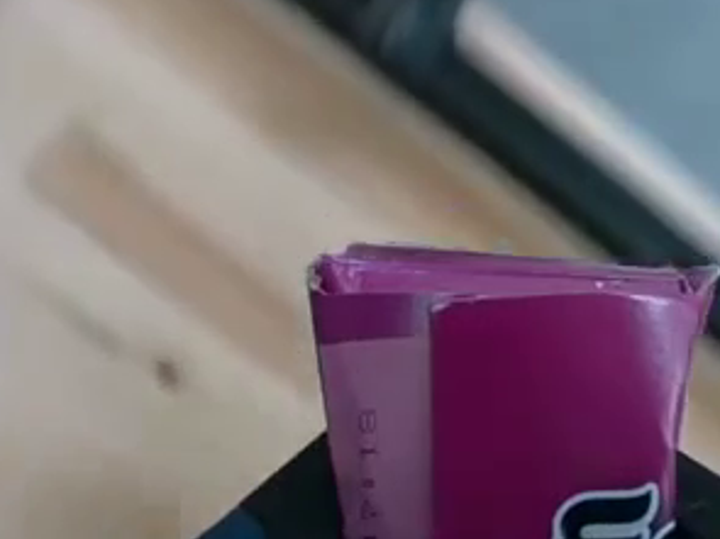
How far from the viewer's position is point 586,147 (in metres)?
0.265

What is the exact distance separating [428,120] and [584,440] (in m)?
0.210

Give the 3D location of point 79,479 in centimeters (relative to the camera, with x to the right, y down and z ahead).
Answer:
(-7.7, 5.8, 22.1)

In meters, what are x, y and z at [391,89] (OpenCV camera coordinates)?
(0.011, -0.059, 0.265)

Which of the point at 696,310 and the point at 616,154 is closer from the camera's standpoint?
the point at 696,310

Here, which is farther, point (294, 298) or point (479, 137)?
point (479, 137)

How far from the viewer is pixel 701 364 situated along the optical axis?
270 mm

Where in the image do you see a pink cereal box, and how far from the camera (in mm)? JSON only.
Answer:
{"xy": [525, 428], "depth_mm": 67}

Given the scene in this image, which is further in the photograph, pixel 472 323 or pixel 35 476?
pixel 35 476

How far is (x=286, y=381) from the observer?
238mm

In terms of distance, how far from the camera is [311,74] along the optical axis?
0.260m

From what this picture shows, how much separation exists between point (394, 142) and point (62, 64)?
0.103m

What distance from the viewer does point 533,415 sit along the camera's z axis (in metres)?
0.067

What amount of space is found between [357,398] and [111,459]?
0.171 m

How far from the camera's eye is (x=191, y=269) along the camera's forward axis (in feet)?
0.785

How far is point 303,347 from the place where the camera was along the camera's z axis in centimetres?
24.1

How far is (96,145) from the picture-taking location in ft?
0.792

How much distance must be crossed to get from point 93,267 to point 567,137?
15.5 centimetres
